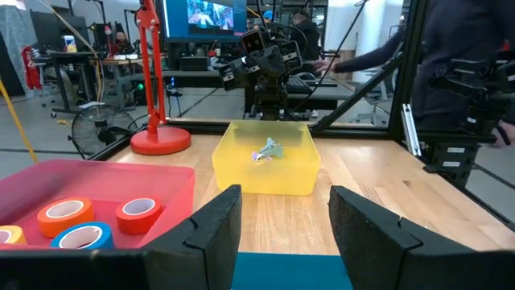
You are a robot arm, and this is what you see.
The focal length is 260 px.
How far forward, along the gripper's axis, is the orange tape roll @ (59, 213) from the tips of the jaws?
(1) 4.5 cm
(2) 44.6 cm
(3) 20.8 cm
(4) 9.7 cm
-> (3)
For a student exercise: find the displacement, in the gripper frame, from the fingertips to the red tape roll @ (138, 210).
(1) left 18.7 cm, down 15.9 cm, forward 22.5 cm
(2) right 18.7 cm, up 15.9 cm, forward 22.5 cm
(3) left 18.7 cm, up 15.9 cm, forward 22.5 cm
(4) right 18.7 cm, down 15.9 cm, forward 22.5 cm
-> (1)
The blue tape roll @ (80, 237): still ahead of the fingertips after they advance 40 cm in the direction they face?
(1) Yes
(2) No
-> (2)
Need the left-right offset of the blue tape roll @ (80, 237) wrt the fingertips.
(1) right 22.9 cm
(2) left 22.9 cm
-> (2)
